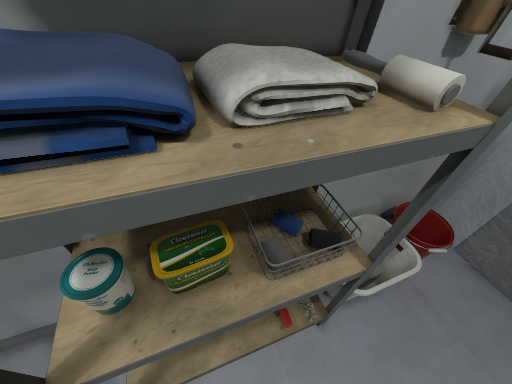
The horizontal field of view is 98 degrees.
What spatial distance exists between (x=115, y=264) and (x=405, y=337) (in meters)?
1.218

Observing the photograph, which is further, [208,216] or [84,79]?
[208,216]

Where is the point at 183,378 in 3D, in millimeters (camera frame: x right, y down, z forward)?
(-255, 655, 780)

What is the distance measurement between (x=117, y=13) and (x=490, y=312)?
181.3 cm

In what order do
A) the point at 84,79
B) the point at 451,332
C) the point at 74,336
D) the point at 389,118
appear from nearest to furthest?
the point at 84,79, the point at 389,118, the point at 74,336, the point at 451,332

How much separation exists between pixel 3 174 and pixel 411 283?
1.530 metres

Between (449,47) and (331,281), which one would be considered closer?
(331,281)

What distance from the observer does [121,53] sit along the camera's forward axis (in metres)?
0.247

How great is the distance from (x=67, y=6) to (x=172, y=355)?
1015 millimetres

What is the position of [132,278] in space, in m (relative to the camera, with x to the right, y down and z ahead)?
(-0.319, 0.223, 0.573)

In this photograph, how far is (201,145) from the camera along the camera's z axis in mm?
231

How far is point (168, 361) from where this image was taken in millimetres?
811

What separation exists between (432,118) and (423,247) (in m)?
1.007

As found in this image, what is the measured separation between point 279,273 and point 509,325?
130.9 centimetres

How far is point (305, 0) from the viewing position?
1.482ft

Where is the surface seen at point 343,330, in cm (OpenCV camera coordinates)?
(39.7, 62.8, 100.8)

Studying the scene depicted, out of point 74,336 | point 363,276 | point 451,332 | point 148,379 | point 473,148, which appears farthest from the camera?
point 451,332

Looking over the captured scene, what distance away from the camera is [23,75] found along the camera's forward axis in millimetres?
193

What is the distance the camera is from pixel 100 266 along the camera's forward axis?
1.512 ft

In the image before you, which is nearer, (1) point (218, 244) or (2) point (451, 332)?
(1) point (218, 244)

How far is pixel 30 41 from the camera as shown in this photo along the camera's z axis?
0.865ft

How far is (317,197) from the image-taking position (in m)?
0.827

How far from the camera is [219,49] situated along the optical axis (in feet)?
1.030
